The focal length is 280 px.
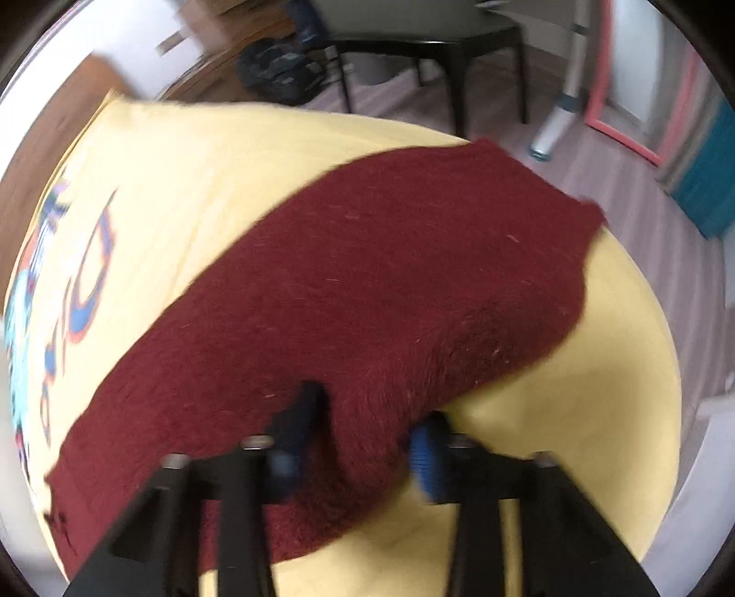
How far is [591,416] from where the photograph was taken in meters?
0.075

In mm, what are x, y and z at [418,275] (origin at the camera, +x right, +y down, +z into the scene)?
(20, -14, 103)

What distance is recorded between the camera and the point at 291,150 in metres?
0.153

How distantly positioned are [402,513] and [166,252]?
0.197 metres

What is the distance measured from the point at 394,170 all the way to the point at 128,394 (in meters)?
0.191

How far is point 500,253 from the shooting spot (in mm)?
98

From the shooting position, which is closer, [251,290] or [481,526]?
[481,526]

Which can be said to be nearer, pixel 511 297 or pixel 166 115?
pixel 511 297

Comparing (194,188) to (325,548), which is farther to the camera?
(194,188)

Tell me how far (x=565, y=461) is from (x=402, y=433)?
0.064 metres

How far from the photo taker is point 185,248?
0.490 feet

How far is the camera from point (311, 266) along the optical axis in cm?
11.5

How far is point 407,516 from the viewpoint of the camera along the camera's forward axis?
0.082m

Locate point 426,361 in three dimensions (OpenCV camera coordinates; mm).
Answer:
(21, 16, 90)

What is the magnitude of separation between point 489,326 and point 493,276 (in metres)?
0.019

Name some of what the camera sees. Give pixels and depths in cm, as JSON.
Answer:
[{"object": "yellow cloth", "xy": [550, 437], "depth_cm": 7.8}, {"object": "sweater", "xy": [367, 299], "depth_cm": 10.5}]

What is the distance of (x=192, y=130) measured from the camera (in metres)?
0.221

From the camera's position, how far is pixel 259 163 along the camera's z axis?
0.515 feet
